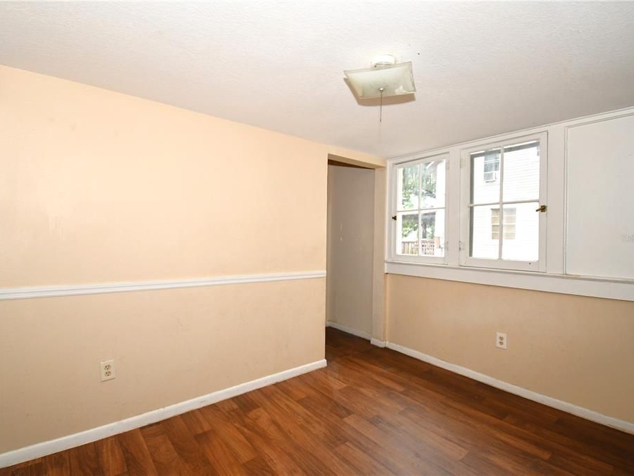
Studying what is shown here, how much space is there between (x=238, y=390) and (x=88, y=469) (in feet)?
3.42

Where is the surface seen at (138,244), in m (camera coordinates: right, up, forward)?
(-1.19, -0.04, 2.03)

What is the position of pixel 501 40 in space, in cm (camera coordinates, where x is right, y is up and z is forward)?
(83, 89, 144)

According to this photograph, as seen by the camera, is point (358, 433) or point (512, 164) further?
point (512, 164)

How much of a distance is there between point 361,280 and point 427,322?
3.34 feet

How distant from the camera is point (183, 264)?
2214 millimetres

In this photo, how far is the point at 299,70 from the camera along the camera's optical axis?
1680 millimetres

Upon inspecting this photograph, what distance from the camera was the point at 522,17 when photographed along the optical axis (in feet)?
4.25

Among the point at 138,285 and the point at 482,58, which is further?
the point at 138,285

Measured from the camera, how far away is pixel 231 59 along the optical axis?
158 cm

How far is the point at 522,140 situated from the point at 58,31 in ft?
10.3

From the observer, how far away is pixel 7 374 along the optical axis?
1.62 meters

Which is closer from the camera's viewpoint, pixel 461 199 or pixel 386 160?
pixel 461 199

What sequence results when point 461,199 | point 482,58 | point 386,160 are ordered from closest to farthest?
point 482,58
point 461,199
point 386,160

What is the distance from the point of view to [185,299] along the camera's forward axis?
7.29ft

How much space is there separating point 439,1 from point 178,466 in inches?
99.8

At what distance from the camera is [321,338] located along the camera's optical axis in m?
3.09

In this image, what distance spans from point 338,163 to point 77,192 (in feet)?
9.63

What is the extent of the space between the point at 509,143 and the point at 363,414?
249 centimetres

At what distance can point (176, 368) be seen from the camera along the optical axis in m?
2.19

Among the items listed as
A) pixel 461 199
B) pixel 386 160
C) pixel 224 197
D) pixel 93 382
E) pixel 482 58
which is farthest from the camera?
pixel 386 160

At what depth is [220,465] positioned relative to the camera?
1721 millimetres

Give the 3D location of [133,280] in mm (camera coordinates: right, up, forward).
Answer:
(-1212, -278, 2008)
